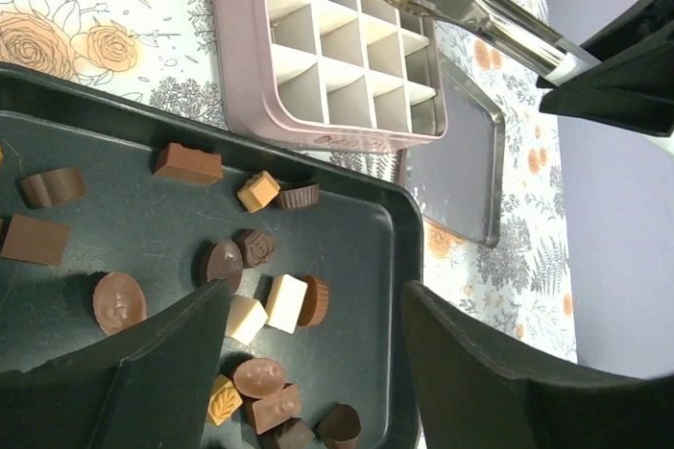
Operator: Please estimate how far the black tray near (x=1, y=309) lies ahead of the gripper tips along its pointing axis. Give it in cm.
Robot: 1.5 cm
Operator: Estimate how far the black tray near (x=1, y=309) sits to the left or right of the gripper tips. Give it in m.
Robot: 0.149 m to the left
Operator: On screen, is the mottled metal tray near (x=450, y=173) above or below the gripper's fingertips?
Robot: above
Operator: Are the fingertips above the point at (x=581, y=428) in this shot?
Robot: yep
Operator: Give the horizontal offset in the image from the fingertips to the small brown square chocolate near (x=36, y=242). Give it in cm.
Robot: 13.0 cm to the left
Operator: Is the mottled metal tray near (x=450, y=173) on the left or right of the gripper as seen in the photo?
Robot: right
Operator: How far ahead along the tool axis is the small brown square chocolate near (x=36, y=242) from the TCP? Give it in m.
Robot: 0.037 m
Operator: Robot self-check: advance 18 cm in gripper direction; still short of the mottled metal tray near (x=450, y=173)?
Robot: yep
